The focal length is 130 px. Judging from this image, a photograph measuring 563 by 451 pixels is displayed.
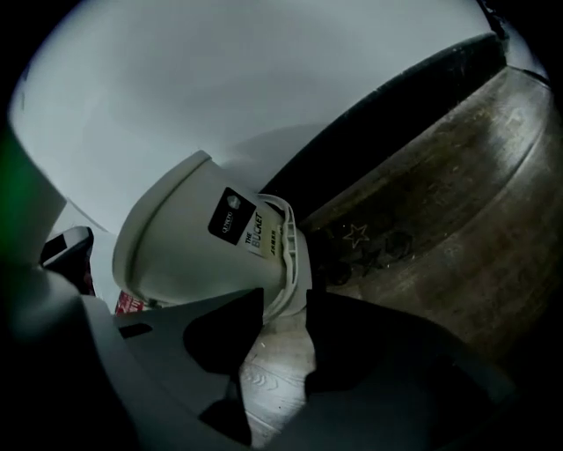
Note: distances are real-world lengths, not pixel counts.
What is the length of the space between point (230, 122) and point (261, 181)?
0.10 m

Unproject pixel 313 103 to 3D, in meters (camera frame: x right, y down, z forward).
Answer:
(0.037, -0.147, 0.126)

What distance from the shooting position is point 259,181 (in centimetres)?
20.2

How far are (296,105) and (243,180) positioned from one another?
5.08 inches

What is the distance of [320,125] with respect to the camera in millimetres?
144

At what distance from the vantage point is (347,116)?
130mm

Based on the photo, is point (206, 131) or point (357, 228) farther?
point (357, 228)

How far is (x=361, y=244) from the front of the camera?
0.679 feet

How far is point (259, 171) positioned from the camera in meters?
0.19

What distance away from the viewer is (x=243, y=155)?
173 mm

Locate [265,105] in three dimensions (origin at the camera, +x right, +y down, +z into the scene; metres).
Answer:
(-0.022, -0.144, 0.127)

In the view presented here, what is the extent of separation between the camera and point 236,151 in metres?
0.17

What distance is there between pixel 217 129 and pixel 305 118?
11.5 cm

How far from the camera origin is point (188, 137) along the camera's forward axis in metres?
0.14

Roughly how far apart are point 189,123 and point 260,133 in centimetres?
10.1
